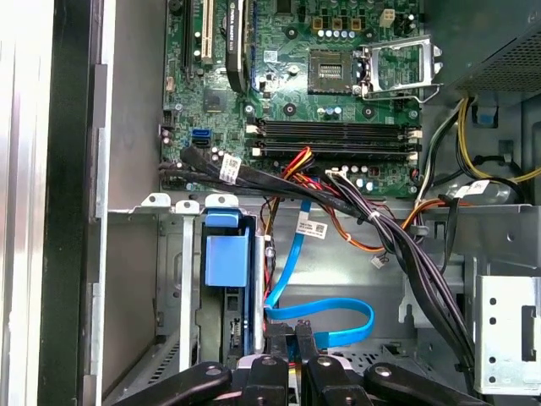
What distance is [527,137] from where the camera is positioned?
32.4 centimetres

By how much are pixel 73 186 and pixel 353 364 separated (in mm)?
261

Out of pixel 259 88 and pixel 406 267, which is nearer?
pixel 406 267

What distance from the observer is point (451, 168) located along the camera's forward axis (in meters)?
0.324

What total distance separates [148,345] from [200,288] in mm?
154

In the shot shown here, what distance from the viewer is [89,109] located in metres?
0.160

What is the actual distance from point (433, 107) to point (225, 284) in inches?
10.92

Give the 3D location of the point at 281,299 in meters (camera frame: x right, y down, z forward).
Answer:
(0.012, 0.091, 0.328)

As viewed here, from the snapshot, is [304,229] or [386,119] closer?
[304,229]

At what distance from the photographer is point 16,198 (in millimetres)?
330

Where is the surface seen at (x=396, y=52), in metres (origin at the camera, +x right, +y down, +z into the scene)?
(0.122, -0.147, 0.318)

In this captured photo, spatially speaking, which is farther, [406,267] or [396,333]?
[396,333]

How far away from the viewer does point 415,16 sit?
12.56 inches

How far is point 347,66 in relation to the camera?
318mm

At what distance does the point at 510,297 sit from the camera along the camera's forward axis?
6.73 inches

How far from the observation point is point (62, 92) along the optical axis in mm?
158

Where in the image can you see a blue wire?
(343,337)

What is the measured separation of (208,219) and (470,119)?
0.294 meters
